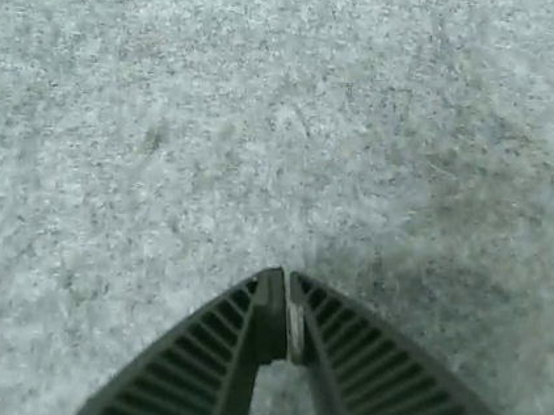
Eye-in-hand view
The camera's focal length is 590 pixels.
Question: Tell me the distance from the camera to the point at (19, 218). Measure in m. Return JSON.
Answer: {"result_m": 0.174}

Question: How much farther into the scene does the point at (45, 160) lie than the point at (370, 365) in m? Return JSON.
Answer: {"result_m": 0.080}

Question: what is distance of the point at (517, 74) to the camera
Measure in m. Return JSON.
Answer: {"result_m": 0.190}

